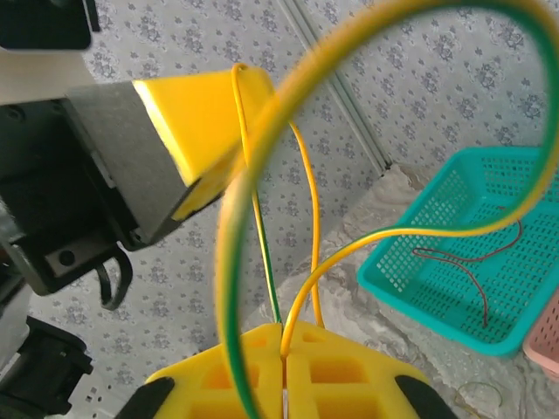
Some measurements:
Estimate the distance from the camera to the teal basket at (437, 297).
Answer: About 591 millimeters
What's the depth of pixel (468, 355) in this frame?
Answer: About 500 millimeters
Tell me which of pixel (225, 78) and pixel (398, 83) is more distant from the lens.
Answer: Pixel (398, 83)
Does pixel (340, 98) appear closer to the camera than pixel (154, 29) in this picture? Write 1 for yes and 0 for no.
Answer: 0
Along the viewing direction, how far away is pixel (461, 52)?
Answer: About 572 millimeters
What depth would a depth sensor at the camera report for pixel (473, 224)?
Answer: About 650 millimeters
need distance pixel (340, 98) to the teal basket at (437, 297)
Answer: About 548 millimeters
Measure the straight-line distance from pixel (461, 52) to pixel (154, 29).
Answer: About 574 millimeters
